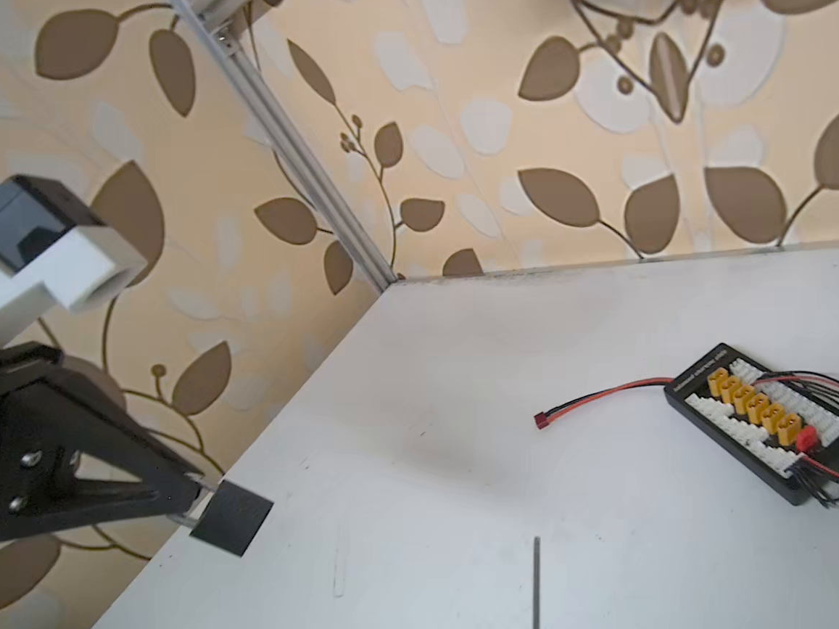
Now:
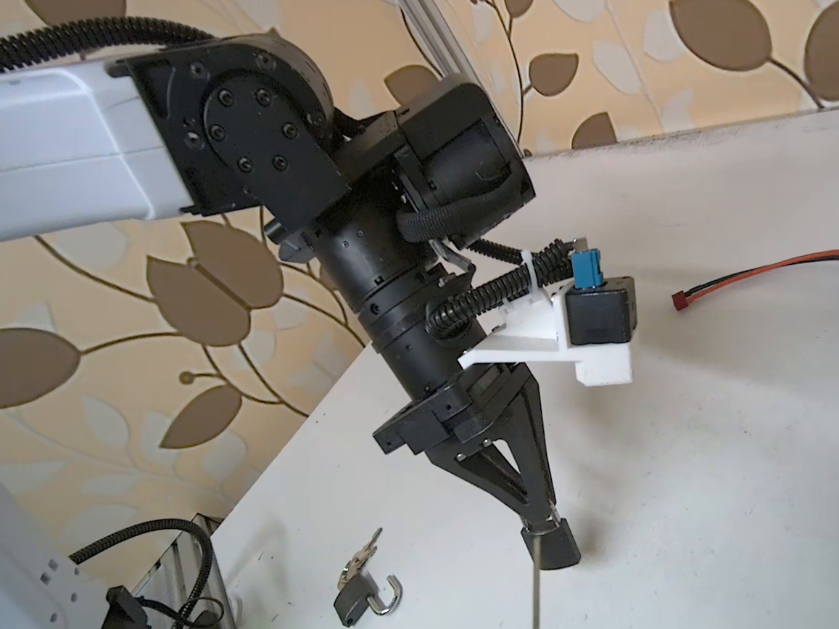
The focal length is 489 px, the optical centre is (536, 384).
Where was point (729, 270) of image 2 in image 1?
[580, 393]
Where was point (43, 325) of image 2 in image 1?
out of view
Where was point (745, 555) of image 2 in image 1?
out of view
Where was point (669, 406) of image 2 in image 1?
[535, 519]
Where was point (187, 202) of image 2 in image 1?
moved
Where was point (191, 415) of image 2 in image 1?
out of view
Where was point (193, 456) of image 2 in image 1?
out of view
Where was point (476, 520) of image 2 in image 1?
out of view
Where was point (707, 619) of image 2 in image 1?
out of view
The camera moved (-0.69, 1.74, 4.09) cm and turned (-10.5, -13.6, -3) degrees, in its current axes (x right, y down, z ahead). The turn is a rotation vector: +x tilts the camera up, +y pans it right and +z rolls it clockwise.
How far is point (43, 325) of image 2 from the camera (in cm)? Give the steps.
Same point in image 1: out of view, so can't triangulate
Depth: about 56.0 cm
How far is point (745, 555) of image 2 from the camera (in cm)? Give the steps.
Same point in image 1: out of view, so can't triangulate
Depth: about 28.1 cm
